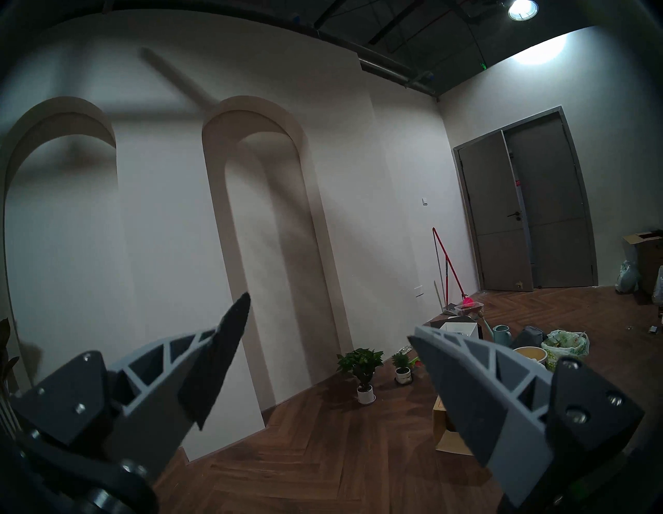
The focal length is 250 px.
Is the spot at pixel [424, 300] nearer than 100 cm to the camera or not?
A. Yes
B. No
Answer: B. No
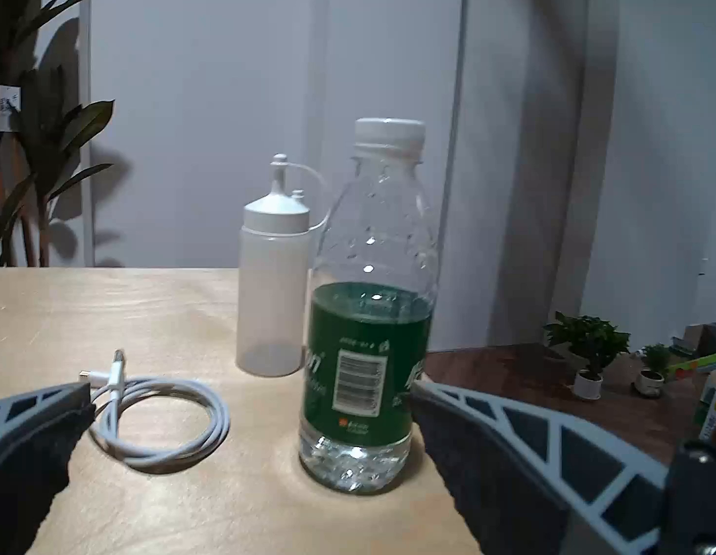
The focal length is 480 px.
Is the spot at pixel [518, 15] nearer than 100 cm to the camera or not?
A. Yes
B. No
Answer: B. No
